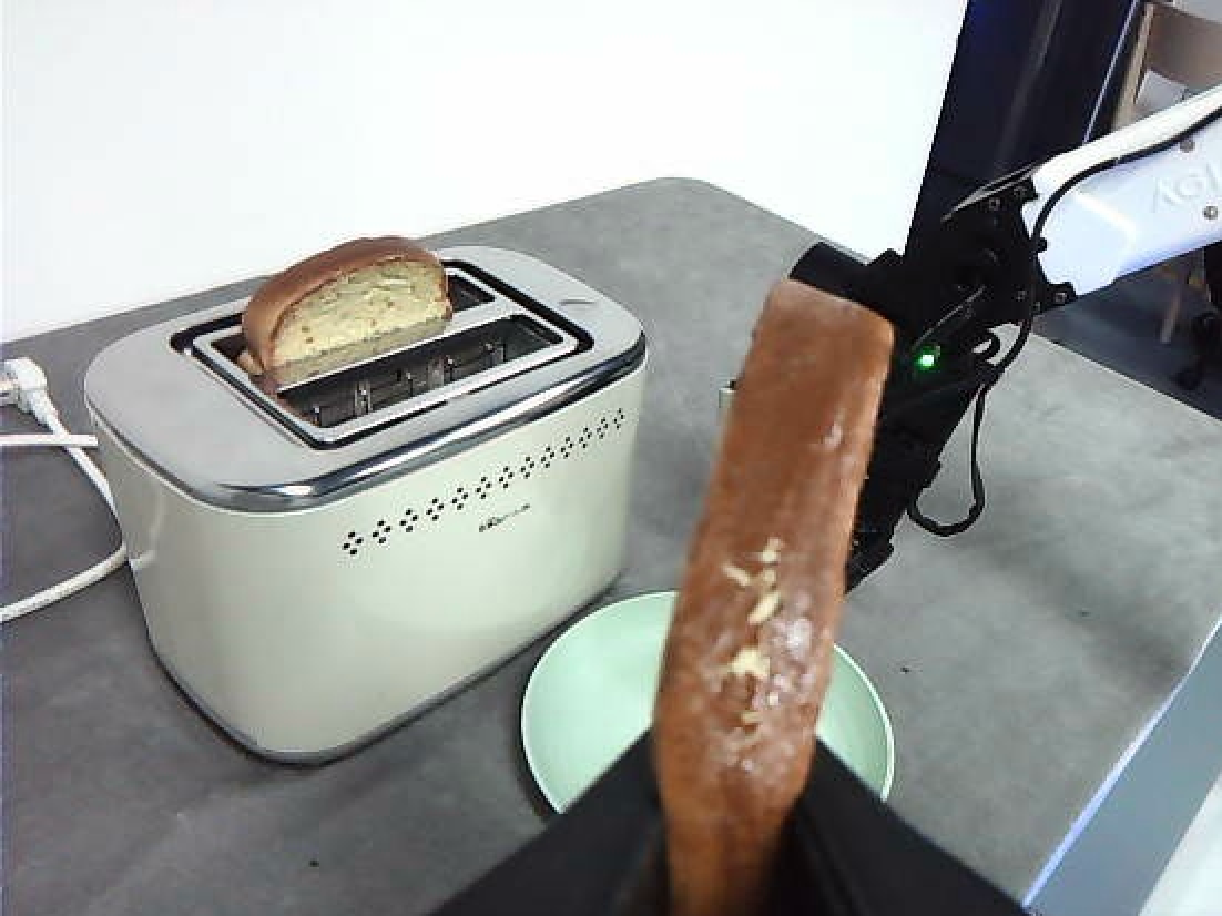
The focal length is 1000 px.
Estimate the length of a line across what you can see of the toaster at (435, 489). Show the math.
Real span ≈ 25.1 cm
Endpoints: (131, 570), (635, 437)
Apparent span = √((635 - 131)² + (570 - 437)²) = 521 px
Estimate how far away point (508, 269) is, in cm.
56.8
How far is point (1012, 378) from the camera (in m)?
0.954
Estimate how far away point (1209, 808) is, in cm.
56.7
